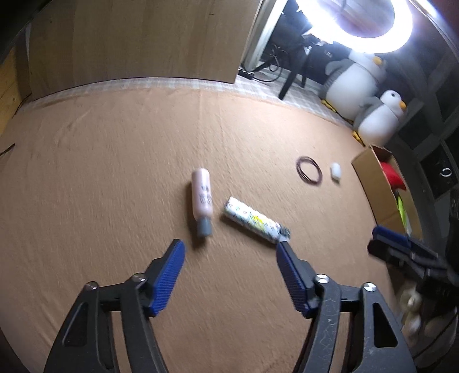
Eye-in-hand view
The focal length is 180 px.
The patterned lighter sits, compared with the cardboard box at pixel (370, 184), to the left in the photo.
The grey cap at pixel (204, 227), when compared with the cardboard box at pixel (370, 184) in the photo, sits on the left.
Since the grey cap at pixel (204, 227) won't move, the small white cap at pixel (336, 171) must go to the left in the image to meet it.
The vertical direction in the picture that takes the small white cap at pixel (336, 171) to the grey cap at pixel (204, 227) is down.
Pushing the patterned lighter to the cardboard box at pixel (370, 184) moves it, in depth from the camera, farther
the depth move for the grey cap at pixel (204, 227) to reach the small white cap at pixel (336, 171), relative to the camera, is farther
